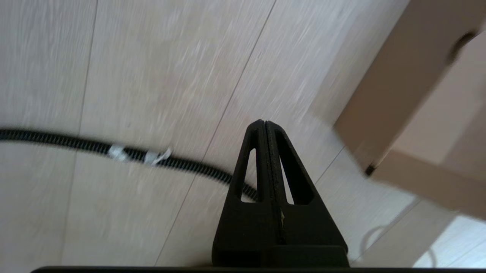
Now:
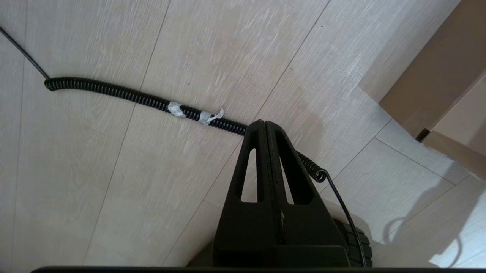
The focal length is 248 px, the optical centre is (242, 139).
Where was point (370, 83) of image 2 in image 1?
[320, 107]
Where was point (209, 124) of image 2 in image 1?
[158, 164]
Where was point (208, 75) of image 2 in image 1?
[148, 114]
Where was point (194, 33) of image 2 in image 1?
[124, 73]
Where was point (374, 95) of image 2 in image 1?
[327, 119]
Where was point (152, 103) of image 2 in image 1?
[93, 148]
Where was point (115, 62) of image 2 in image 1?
[46, 109]
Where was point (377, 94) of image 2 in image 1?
[330, 117]
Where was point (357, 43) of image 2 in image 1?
[299, 69]
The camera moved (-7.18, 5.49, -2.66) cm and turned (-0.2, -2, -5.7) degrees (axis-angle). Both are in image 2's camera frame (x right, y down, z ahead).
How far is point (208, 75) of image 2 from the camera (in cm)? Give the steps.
Same point in image 1: (148, 114)
Lens distortion: small
Corrected for the turn = (148, 114) rotated by (0.2, 2, 5.7) degrees = (161, 105)
Shift in x = 161 - 208 = -47 px
Pixels from centre = 161 - 242 = -81 px
Depth = (focal length * move right - pixels from centre * move ahead) / shift = (248 * (-7.18) - (-81) * (-2.66)) / (-47) = (-1780.64 - 215.46) / (-47) = -1996.1 / (-47) = 42.5 cm
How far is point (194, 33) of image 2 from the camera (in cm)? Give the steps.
Same point in image 1: (124, 73)
Lens distortion: small
Corrected for the turn = (124, 73) rotated by (0.2, 2, 5.7) degrees = (141, 62)
Shift in x = 141 - 194 = -53 px
Pixels from centre = 141 - 242 = -101 px
Depth = (focal length * move right - pixels from centre * move ahead) / shift = (248 * (-7.18) - (-101) * (-2.66)) / (-53) = (-1780.64 - 268.66) / (-53) = -2049.3 / (-53) = 38.7 cm
